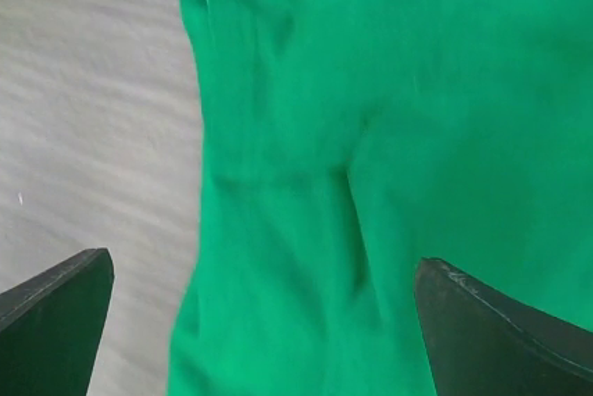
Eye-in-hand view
end effector to the green cloth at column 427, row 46 axial (centimeters): 10.7
the green cloth sideways distance from gripper (centimeters; positive means left): -6.5
